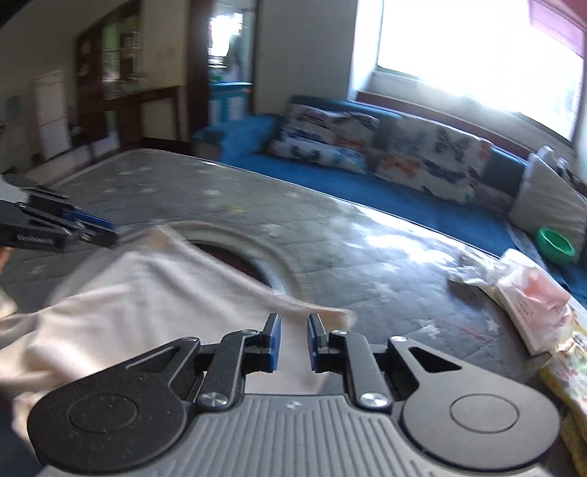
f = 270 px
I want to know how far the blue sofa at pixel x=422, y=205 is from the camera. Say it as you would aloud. One hundred twenty-six centimetres
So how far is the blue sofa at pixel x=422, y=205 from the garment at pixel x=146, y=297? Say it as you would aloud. One hundred thirty-two centimetres
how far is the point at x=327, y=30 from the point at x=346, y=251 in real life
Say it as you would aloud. One hundred ninety-one centimetres
